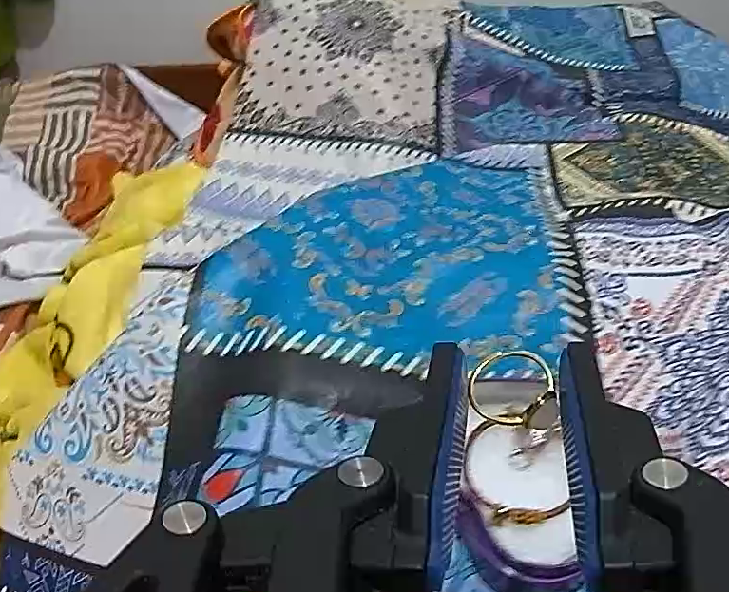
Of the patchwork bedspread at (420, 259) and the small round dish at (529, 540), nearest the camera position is the small round dish.
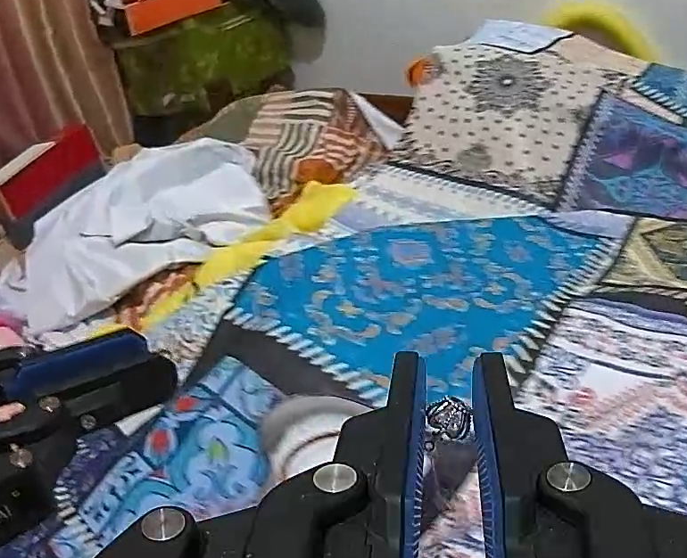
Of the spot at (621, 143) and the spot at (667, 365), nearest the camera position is the spot at (667, 365).
